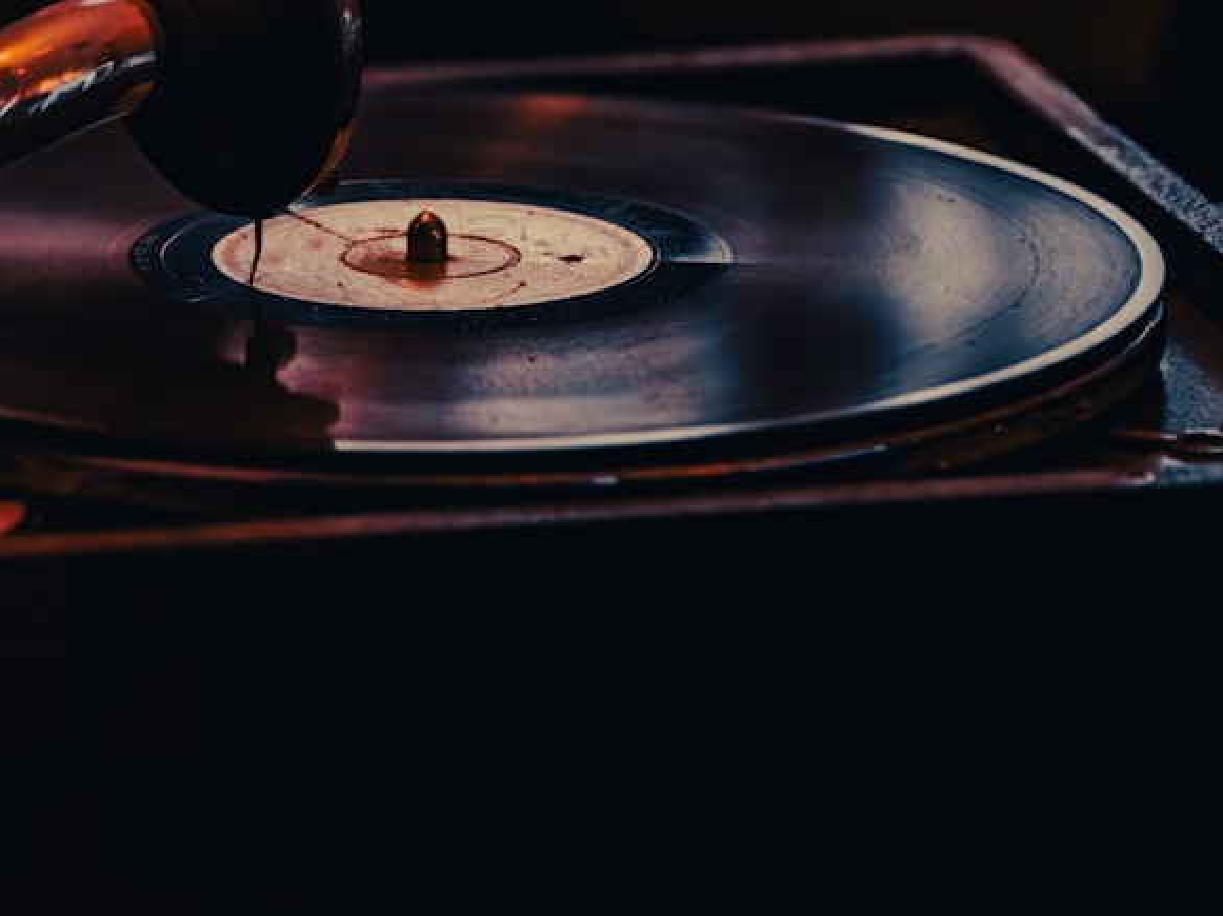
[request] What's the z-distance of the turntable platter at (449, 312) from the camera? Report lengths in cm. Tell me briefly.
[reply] Somewhere near 66.2 cm.
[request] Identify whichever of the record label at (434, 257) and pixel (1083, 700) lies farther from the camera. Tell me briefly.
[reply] The record label at (434, 257) is further.
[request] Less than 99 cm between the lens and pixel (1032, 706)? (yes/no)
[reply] Yes
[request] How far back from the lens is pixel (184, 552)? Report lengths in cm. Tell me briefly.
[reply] 54.4 cm from the camera.
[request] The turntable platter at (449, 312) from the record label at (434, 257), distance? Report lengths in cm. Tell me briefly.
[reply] Looks like 3.9 cm.
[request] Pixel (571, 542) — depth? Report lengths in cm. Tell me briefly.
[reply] The depth is 54.8 cm.
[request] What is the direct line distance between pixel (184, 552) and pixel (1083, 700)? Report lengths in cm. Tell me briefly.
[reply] Straight line: 13.2 cm.
